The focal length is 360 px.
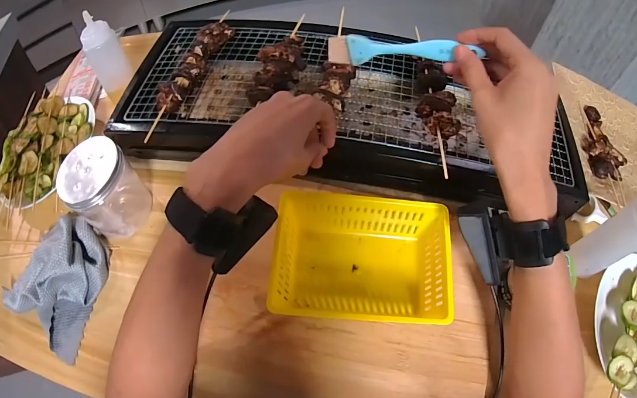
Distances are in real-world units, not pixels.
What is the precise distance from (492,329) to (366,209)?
181 millimetres

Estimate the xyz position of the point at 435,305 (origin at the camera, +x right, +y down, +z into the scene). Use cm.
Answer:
(10.8, 9.6, 30.8)

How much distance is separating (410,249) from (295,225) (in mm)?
121

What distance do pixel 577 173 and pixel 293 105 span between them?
0.350m

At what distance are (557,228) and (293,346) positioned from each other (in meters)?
0.248

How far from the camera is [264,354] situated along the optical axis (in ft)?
1.025

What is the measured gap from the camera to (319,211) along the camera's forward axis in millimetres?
349

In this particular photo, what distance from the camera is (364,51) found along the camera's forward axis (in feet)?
1.116

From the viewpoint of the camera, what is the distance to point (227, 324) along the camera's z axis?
32.5 centimetres

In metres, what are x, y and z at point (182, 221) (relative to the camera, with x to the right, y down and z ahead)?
(-0.094, 0.013, 0.236)

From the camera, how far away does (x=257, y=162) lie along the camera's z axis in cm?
25.1

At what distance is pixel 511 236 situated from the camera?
0.246 m

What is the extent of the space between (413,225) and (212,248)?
0.202 metres

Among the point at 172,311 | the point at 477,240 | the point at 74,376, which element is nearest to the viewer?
the point at 172,311

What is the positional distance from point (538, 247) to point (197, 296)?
25.8 cm

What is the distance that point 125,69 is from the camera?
1.361ft

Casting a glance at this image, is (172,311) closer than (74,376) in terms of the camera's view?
Yes

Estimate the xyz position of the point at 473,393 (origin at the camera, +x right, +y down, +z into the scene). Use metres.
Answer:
(0.151, 0.185, 0.290)

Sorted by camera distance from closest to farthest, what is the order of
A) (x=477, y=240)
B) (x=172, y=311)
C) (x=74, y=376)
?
1. (x=172, y=311)
2. (x=477, y=240)
3. (x=74, y=376)

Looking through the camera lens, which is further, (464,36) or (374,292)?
(374,292)

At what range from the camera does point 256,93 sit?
379 millimetres

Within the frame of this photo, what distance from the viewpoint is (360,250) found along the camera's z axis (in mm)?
363
